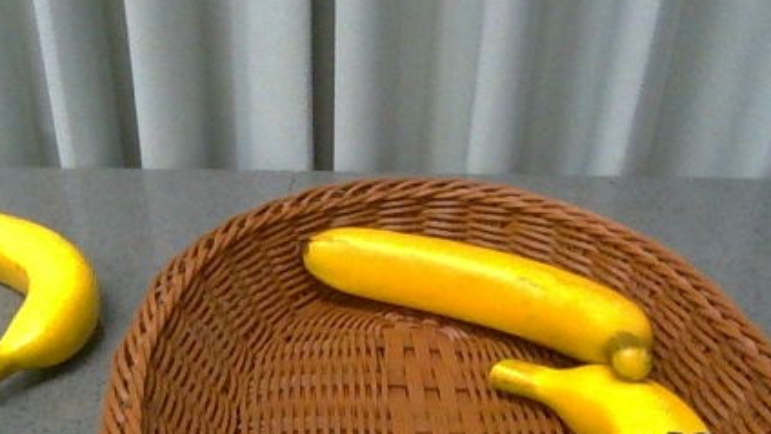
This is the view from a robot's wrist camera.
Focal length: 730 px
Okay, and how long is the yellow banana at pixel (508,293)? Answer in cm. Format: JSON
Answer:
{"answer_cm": 17.4}
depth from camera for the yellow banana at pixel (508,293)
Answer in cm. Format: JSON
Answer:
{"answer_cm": 35.2}
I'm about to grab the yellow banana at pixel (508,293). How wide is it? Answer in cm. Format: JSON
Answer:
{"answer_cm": 3.7}
